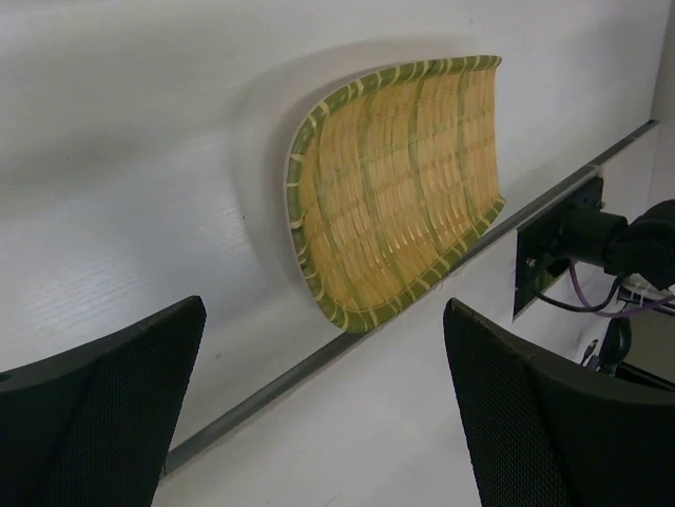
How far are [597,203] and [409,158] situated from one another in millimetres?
384

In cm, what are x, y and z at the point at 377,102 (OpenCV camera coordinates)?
(2.5, -9.6, 25.7)

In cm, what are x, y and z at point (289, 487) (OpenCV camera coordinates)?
(-4.0, 19.0, 34.0)

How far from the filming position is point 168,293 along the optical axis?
0.768ft

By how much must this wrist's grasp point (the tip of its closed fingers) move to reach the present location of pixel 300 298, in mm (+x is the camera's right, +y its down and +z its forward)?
(-21, 12, 147)

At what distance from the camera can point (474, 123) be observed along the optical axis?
32.5 centimetres

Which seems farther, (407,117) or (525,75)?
(525,75)

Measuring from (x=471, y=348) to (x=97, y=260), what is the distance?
18.4 centimetres

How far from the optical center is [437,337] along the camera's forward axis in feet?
1.349

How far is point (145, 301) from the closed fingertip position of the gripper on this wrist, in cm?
12.7

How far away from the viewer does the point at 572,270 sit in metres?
0.577

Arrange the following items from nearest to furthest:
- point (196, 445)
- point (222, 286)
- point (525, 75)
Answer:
point (222, 286) < point (196, 445) < point (525, 75)

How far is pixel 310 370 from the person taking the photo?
1.048ft

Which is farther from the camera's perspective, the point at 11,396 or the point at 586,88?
the point at 586,88

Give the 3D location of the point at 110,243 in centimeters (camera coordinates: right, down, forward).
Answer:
(-11.5, -0.7, 20.8)

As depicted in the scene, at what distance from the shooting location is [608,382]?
2.97 inches

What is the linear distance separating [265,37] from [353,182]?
0.104 meters

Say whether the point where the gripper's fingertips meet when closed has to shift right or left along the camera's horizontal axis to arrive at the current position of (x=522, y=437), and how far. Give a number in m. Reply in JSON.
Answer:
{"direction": "right", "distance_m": 0.044}

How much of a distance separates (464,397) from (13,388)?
0.354 feet

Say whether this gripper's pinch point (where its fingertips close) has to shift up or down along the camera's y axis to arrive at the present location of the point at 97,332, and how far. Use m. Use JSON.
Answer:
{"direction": "down", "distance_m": 0.023}

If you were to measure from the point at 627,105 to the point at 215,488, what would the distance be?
2.163ft

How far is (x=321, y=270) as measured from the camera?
269 millimetres

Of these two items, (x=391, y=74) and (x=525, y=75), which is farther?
(x=525, y=75)

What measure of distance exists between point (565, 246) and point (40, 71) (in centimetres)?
51.5

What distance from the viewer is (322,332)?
1.048 ft

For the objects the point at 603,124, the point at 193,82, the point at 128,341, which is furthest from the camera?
the point at 603,124

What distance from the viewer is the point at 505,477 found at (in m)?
0.092
